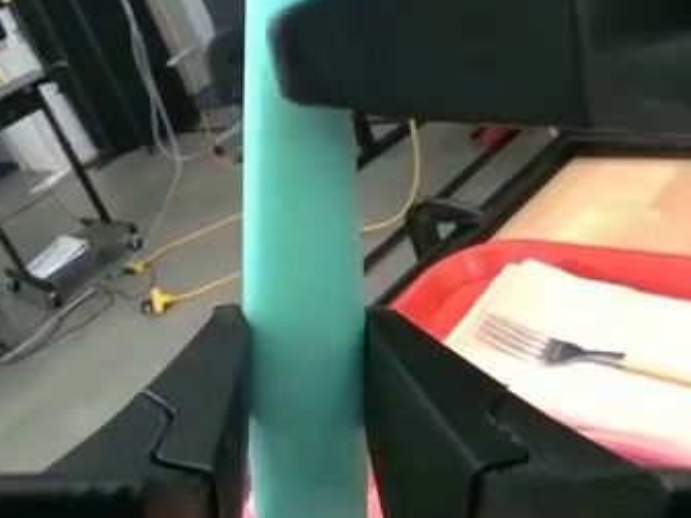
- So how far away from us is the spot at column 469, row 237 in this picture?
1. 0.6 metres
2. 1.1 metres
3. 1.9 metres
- 1. 0.6 metres
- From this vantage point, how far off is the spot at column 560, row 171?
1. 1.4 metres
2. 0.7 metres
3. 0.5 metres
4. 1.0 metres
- 2. 0.7 metres
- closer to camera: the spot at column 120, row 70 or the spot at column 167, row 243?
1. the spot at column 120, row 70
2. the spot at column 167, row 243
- 2. the spot at column 167, row 243
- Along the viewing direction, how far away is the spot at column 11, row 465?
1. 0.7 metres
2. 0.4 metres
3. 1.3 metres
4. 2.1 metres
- 4. 2.1 metres
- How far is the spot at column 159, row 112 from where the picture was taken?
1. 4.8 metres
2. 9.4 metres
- 1. 4.8 metres
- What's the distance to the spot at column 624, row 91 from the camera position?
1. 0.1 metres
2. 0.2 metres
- 1. 0.1 metres
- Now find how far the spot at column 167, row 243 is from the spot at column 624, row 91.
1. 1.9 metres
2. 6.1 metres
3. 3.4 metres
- 3. 3.4 metres
